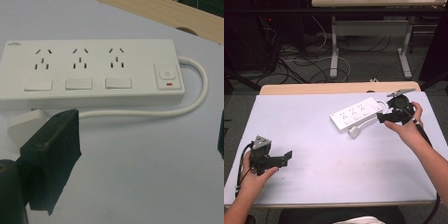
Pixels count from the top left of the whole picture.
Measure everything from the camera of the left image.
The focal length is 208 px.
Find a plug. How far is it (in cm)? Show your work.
Pixel: (23, 125)
Edge pixels: (10, 138), (39, 110)
Size in the image = √((39 - 10)² + (138 - 110)²) = 40 px
Real size ≈ 3.8 cm
Depth = focal length · real size / size in the image = 208 · 3.8 / 40 = 19.8 cm
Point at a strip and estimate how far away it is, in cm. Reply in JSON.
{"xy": [88, 71], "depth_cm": 24.5}
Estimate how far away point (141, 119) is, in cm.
24.0
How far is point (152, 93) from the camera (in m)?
0.24
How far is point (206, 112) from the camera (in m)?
0.25
